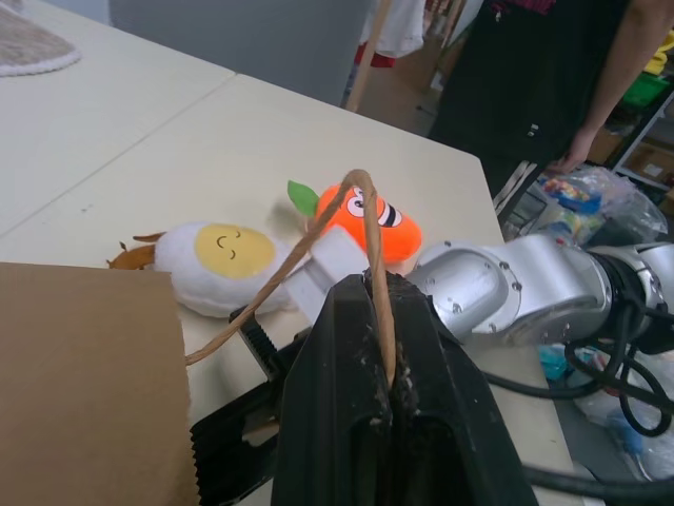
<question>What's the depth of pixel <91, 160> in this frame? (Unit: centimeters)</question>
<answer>36.9 cm</answer>
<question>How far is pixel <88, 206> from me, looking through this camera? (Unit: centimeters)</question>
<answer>32.4 cm</answer>
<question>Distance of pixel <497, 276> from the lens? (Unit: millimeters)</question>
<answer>224 mm</answer>
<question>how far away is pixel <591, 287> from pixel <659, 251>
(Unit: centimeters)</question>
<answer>7.7 cm</answer>
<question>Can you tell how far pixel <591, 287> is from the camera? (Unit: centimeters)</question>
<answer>23.8 cm</answer>
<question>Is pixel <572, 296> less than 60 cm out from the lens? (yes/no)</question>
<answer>Yes</answer>
